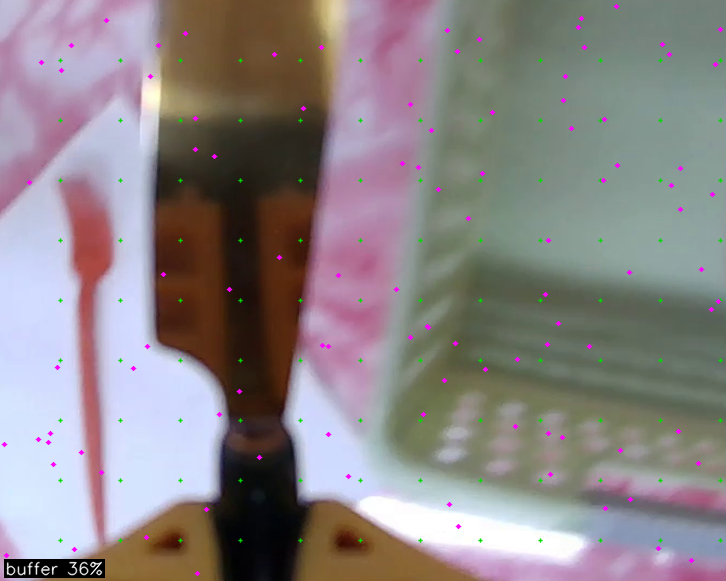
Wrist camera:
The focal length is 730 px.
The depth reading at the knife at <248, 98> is 6 centimetres.
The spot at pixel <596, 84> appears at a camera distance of 24 centimetres.
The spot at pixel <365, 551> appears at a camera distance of 8 centimetres.
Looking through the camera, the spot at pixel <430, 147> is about 18 centimetres away.
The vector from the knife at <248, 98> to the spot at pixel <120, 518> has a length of 30 centimetres.
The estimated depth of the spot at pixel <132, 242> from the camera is 30 centimetres.
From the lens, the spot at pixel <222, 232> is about 7 centimetres away.
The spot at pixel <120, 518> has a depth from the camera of 32 centimetres.
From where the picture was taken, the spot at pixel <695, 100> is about 23 centimetres away.
